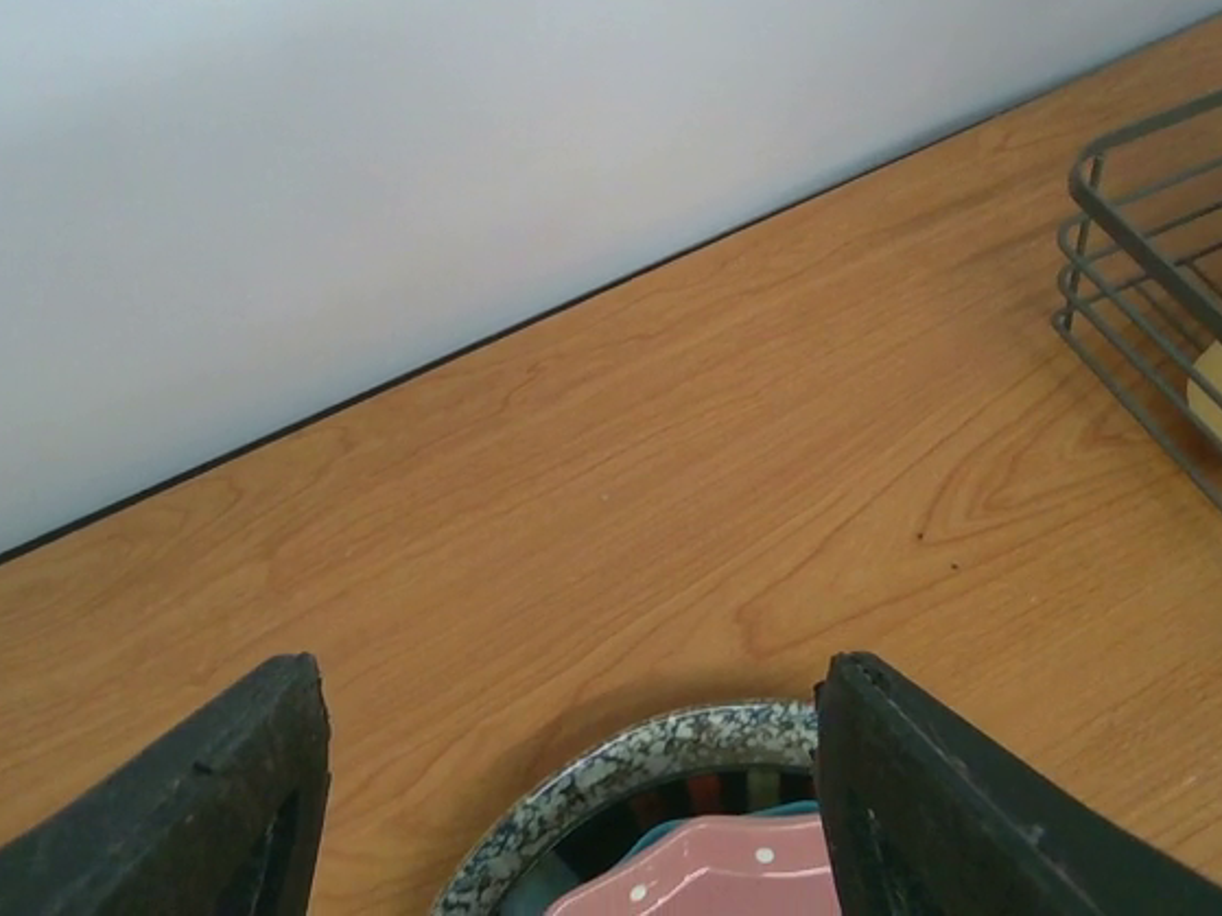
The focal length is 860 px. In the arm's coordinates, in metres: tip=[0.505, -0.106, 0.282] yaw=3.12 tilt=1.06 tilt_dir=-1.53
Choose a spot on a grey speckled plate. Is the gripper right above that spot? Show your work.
Grey speckled plate: pixel (685, 742)
Going straight down, the gripper lands at: (635, 895)
Offset right in the image ≈ 0.020 m
Offset up in the image ≈ 0.054 m
Image right, in the arm's axes = (cos(yaw), sin(yaw)) = (cos(3.12), sin(3.12)) = (-1.000, 0.022)
Image up, in the arm's axes = (-sin(yaw), cos(yaw)) = (-0.022, -1.000)
Move = offset right × image right + offset up × image up = 0.020 × (-1.000, 0.022) + 0.054 × (-0.022, -1.000) = (-0.021, -0.054) m
Target = tip + move = (0.505, -0.106) + (-0.021, -0.054) = (0.484, -0.160) m
Distance to move = √((-0.021)² + (-0.054)²) = 0.058 m
Lined up (within 0.02 m)? 0.058 ≥ 0.02, so no
